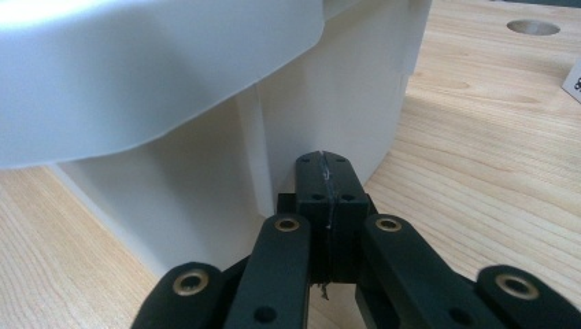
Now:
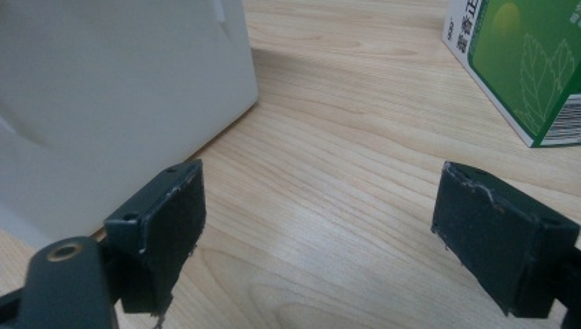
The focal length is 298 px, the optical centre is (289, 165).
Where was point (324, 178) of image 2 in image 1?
[502, 252]
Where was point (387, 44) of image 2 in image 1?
[500, 88]
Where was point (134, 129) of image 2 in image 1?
hidden
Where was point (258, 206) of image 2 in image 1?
hidden
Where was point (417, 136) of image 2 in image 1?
out of view
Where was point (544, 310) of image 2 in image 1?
on the gripper
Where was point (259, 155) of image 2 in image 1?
[413, 215]
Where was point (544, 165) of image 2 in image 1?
out of view
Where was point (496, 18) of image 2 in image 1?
out of view
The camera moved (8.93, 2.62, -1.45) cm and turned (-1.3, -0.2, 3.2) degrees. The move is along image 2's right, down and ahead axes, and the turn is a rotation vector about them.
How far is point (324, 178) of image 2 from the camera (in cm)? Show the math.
In image 1: (502, 252)
Lens distortion: small
Without the rotation = (502, 252) rotated by (1.3, 0.2, -3.2) degrees = (507, 233)
Parallax in x = 507 - 324 = 183 px
Pixels from centre = 507 - 289 = 218 px
Depth = (focal length * move right - pixels from centre * move ahead) / parallax = (298 * 8.93 - 218 * (-1.45)) / 183 = (2661.14 - (-316.1)) / 183 = 2977.24 / 183 = 16.3 cm
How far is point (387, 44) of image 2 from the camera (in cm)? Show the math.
In image 1: (500, 88)
Lens distortion: small
Without the rotation = (500, 88) rotated by (1.3, 0.2, -3.2) degrees = (498, 69)
Parallax in x = 498 - 387 = 111 px
Pixels from centre = 498 - 289 = 209 px
Depth = (focal length * move right - pixels from centre * move ahead) / parallax = (298 * 8.93 - 209 * (-1.45)) / 111 = (2661.14 - (-303.05)) / 111 = 2964.19 / 111 = 26.7 cm
